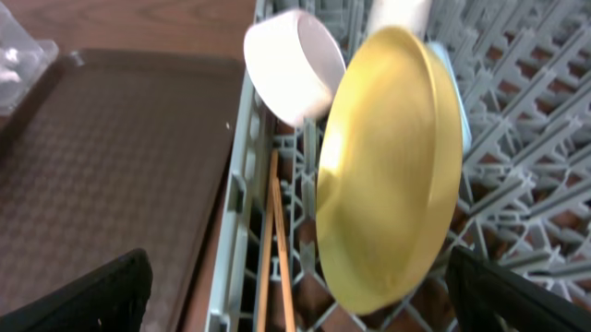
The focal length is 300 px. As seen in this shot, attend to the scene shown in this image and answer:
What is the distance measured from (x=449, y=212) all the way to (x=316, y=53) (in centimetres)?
20.0

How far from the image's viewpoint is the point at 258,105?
0.960 ft

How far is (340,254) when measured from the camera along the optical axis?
0.777 feet

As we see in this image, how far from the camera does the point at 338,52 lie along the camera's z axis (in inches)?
12.23

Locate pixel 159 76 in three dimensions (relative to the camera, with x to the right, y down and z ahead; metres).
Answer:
(-0.188, -0.125, 0.421)

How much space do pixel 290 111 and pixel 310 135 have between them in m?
0.03

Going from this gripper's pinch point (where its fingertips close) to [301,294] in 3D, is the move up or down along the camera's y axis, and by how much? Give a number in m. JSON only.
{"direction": "down", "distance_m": 0.084}

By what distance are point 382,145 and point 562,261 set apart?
0.17 meters

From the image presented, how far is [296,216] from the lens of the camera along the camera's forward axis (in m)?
0.30

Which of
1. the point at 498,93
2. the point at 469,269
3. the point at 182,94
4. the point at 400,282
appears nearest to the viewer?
the point at 469,269

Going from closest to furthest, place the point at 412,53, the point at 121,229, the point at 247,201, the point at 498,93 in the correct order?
the point at 412,53 → the point at 247,201 → the point at 121,229 → the point at 498,93

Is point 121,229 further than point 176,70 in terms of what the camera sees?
No

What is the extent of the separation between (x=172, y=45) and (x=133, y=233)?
0.954 feet

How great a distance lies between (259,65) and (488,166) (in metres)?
0.25

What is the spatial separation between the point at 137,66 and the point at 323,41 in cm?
29.1

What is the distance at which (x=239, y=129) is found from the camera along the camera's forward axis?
0.808 feet

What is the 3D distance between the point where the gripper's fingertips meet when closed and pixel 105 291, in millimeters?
51

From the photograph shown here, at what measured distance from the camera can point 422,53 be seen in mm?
142

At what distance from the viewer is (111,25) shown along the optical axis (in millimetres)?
489

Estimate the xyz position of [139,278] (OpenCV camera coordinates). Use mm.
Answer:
(-47, 35, 91)

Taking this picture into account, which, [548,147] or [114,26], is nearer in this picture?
[548,147]

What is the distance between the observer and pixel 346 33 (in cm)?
41.2

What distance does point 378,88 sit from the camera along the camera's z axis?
23.2 centimetres

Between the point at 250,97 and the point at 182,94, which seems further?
the point at 182,94

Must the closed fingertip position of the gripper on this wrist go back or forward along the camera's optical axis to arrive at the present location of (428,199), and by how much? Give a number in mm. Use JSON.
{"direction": "forward", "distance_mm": 27}

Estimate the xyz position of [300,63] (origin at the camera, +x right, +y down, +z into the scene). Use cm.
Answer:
(0.7, -8.8, 25.9)

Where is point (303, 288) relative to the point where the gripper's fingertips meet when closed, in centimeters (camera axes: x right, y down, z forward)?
(1.0, 7.8, 17.9)
